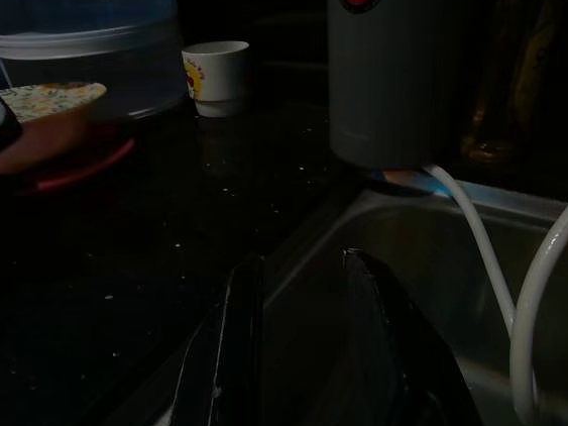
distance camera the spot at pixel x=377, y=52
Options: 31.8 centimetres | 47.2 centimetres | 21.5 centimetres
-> 31.8 centimetres
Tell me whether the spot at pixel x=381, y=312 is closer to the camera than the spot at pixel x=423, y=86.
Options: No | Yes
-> Yes
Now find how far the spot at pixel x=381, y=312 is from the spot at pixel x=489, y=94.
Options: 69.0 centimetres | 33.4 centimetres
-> 33.4 centimetres
